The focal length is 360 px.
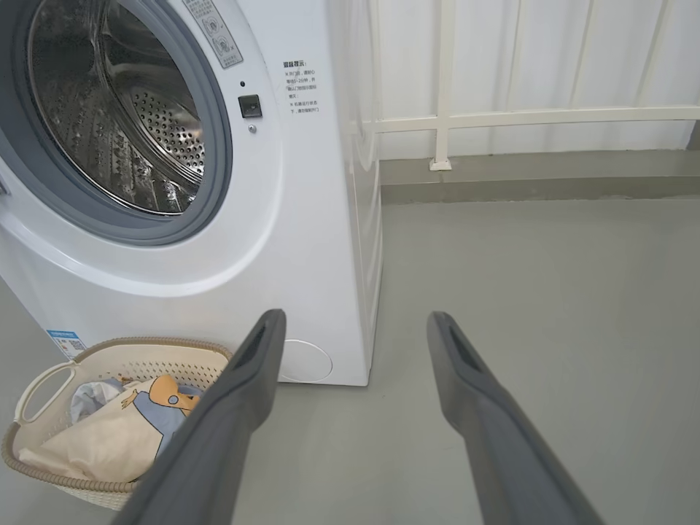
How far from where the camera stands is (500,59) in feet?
3.340

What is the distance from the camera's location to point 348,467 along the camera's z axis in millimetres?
488

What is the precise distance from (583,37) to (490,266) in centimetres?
69.0

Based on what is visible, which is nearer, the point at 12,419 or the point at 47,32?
the point at 47,32

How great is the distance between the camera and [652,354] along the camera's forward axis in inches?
23.14

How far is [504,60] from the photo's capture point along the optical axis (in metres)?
1.019

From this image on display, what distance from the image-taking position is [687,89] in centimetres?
98.6

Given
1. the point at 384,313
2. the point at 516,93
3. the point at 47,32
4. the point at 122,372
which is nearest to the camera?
the point at 47,32

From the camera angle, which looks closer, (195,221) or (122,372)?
(195,221)

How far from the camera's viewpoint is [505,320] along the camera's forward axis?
2.267 ft

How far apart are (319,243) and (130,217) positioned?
28.2 cm

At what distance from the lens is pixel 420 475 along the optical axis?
0.471 metres

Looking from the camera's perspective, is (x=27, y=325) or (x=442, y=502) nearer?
(x=442, y=502)

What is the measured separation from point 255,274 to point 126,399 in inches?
10.65

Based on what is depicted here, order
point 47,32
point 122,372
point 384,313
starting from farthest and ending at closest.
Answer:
point 384,313, point 122,372, point 47,32

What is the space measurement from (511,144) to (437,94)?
0.342 metres

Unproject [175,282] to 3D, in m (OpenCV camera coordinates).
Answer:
(-0.250, 0.029, 0.510)

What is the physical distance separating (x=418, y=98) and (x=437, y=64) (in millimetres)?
103

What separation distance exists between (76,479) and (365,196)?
0.478m

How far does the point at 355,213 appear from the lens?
1.392 ft

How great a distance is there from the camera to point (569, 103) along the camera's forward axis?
40.52 inches

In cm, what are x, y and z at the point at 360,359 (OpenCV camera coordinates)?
(1.5, 14.1, 52.6)

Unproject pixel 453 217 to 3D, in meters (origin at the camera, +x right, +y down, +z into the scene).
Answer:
(0.302, -0.132, 1.065)
